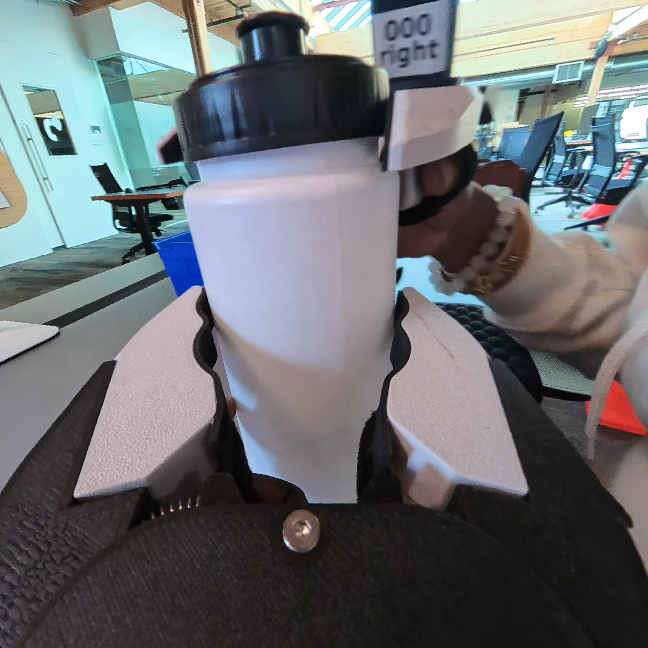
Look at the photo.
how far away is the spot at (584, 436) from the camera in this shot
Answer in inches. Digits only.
9.4
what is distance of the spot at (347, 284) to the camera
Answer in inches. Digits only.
3.6
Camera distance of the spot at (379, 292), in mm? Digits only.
101
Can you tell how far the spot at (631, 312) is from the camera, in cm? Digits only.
21.9
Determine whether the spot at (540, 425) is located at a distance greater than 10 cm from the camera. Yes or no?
no
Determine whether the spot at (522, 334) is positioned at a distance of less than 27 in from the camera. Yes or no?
yes
